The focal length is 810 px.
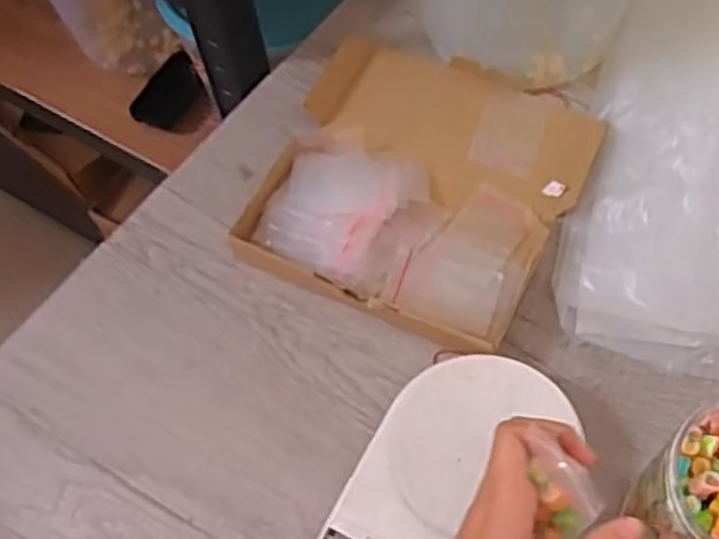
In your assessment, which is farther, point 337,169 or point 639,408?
point 337,169

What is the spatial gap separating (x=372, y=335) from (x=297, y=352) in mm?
52

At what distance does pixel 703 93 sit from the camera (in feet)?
1.941

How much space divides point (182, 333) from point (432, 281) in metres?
0.177

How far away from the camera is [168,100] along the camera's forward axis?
1.035 m

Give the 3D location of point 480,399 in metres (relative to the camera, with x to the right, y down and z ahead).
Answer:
(0.076, 0.081, 0.497)

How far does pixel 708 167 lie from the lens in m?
0.559

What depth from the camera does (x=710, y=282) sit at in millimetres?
537

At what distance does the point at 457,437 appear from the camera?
48.9 centimetres

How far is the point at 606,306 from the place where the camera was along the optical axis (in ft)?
1.788

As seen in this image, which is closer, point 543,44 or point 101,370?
point 101,370

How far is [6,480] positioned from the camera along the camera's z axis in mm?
542

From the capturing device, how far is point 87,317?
1.950ft

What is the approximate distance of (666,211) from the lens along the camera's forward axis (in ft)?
1.860

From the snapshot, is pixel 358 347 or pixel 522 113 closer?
pixel 358 347

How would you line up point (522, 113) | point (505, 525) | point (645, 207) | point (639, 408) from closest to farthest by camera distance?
point (505, 525)
point (639, 408)
point (645, 207)
point (522, 113)

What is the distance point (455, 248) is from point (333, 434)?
0.161 m

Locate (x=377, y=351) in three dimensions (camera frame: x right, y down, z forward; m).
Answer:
(0.015, 0.057, 0.564)

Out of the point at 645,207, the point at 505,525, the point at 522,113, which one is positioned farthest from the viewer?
the point at 522,113

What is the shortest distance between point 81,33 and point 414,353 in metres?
0.767

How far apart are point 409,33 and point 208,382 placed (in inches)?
13.80

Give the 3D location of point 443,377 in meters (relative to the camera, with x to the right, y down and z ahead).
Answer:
(0.055, 0.069, 0.512)

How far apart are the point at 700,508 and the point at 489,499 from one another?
106 millimetres
